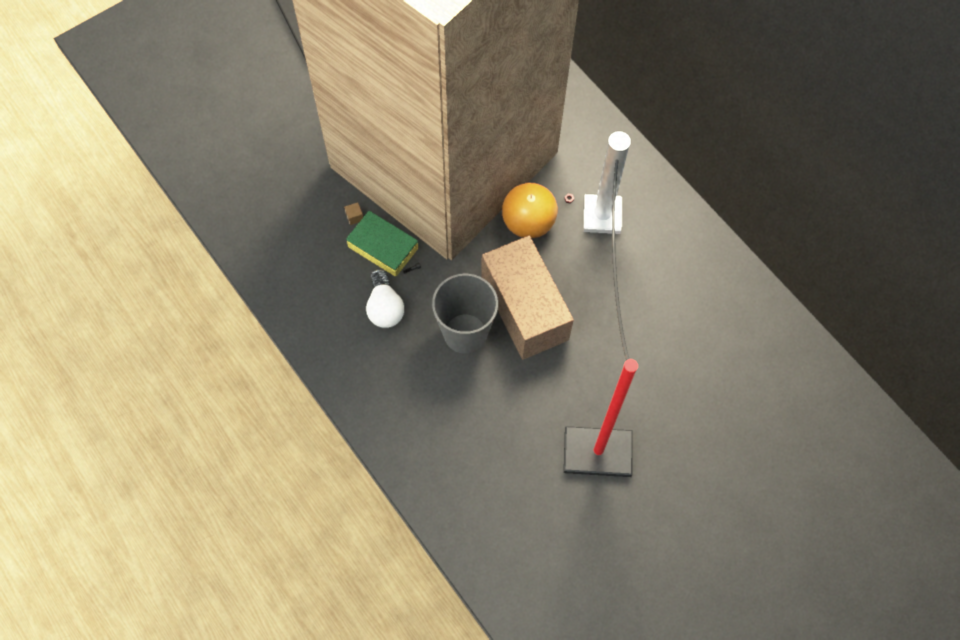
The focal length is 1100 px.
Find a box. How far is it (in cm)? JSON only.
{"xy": [527, 297], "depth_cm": 156.7}
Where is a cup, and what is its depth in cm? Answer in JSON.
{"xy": [465, 311], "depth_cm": 162.9}
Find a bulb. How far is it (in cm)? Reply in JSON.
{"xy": [384, 302], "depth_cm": 158.8}
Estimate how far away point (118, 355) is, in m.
2.33
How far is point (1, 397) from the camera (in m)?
2.30
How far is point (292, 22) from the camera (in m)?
1.83
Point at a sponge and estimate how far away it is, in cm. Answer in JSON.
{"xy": [382, 243], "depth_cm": 165.6}
